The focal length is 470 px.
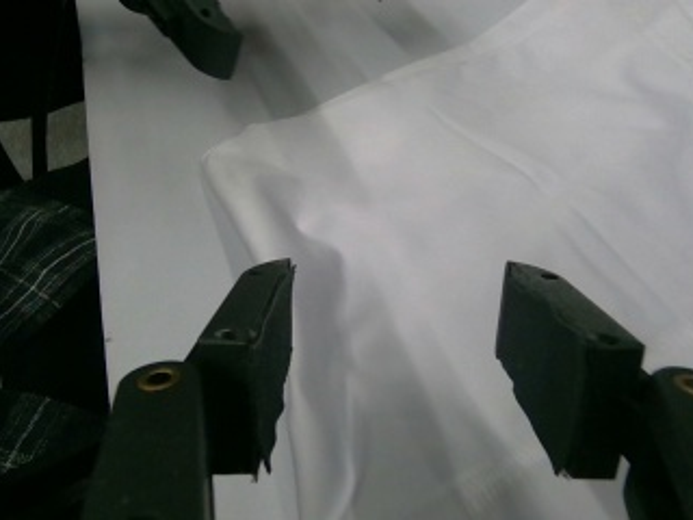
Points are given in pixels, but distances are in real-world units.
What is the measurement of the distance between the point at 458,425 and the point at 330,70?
183 mm

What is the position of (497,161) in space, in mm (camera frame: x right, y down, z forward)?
(60, -40, 188)

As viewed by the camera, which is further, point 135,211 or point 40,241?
point 40,241

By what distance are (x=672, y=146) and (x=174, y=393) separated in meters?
0.186

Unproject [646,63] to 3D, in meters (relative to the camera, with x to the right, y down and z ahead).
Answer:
(0.124, -0.081, 0.193)

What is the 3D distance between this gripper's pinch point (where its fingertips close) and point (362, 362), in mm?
49

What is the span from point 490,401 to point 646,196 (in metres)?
0.092

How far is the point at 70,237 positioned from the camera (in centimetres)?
26.6

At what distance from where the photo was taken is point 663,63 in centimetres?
19.1

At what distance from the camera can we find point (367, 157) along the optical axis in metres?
0.203

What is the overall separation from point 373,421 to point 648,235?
0.111 meters

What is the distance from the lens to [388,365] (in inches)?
5.94

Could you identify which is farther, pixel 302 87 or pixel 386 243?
pixel 302 87

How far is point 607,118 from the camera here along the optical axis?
0.592 ft

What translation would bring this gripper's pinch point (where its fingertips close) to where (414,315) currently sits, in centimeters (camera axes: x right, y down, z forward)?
(1.3, 1.2, 4.6)

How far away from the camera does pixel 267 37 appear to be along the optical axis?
0.266 meters

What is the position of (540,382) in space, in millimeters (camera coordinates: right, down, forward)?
(34, 21, 81)

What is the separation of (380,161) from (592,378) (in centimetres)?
14.7

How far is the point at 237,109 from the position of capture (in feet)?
0.774

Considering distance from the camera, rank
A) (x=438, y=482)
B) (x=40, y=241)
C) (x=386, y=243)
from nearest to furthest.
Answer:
(x=438, y=482) → (x=386, y=243) → (x=40, y=241)

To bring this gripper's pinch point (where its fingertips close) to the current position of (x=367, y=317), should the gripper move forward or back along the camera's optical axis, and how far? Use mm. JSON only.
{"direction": "forward", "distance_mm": 49}

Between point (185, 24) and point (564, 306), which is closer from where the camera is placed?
point (564, 306)

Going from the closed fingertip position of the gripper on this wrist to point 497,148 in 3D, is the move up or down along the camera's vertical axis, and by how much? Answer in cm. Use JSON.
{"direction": "up", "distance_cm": 5.2}

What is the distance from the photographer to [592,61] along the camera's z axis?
0.199 m

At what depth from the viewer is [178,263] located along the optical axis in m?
0.188

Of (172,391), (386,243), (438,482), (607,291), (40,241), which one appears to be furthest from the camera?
(40,241)

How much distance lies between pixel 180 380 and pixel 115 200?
174 millimetres
